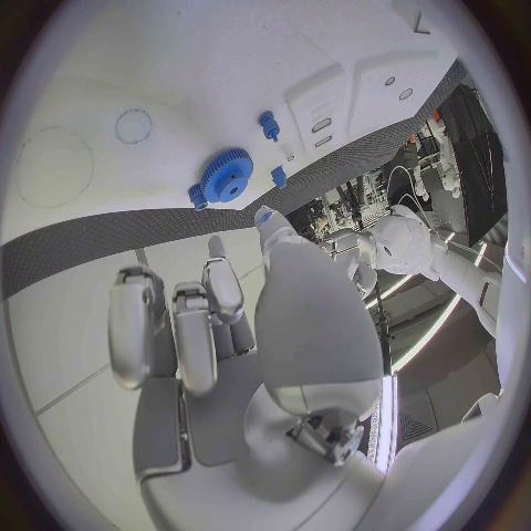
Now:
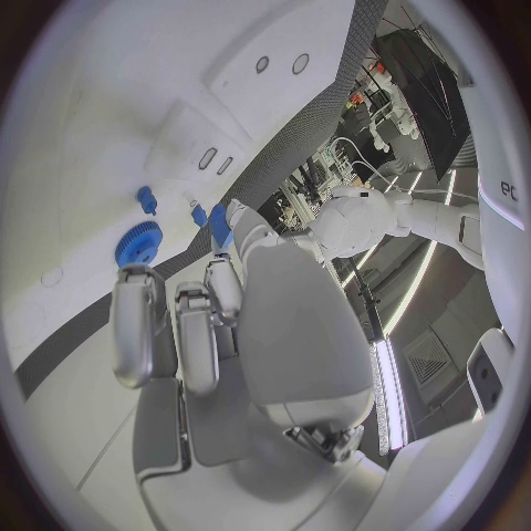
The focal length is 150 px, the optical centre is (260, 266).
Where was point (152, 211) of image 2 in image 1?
[273, 137]
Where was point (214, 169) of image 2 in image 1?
[316, 139]
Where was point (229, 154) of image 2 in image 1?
[332, 133]
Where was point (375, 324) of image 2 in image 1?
[385, 357]
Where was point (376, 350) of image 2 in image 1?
[381, 382]
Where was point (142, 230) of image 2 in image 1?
[241, 156]
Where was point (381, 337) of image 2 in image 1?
[388, 373]
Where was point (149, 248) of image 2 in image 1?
[242, 178]
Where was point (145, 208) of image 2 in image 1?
[267, 132]
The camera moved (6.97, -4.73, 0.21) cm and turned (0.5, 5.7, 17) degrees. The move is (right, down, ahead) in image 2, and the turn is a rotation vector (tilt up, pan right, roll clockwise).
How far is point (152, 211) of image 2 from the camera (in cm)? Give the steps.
Match in image 1: (273, 137)
Lens distortion: too large to triangulate
Depth ≈ 10.9 cm
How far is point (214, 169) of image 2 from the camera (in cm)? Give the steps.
Match in image 1: (316, 139)
Lens distortion: too large to triangulate
Depth ≈ 15.8 cm
